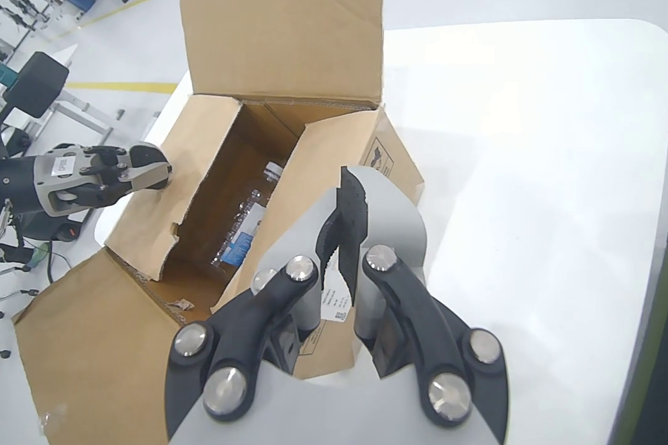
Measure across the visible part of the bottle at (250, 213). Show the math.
Actual size ≈ 17.6 cm
Opposite edges: (220, 275), (275, 163)
Size in the image = √((275 - 220)² + (275 - 163)²) = 125 px
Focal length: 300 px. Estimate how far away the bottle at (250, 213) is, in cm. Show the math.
Distance from the camera = focal length × actual size / size in the image = 300 × 17.6 / 125 = 42.2 cm
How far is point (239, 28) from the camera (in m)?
0.320
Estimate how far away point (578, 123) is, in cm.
31.2
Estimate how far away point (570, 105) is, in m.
0.322
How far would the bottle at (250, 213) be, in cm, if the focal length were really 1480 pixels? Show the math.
Distance from the camera = focal length × actual size / size in the image = 1480 × 17.6 / 125 = 208.4 cm
